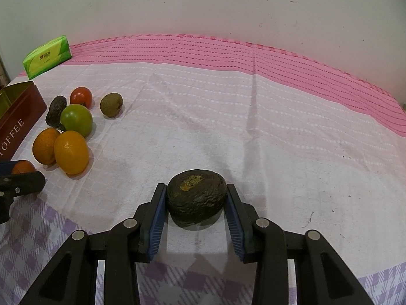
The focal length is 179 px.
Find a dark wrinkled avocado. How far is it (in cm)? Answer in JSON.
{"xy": [196, 197], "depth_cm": 9.9}
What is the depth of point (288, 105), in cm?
19.1
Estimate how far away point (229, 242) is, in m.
0.10
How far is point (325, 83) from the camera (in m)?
0.24
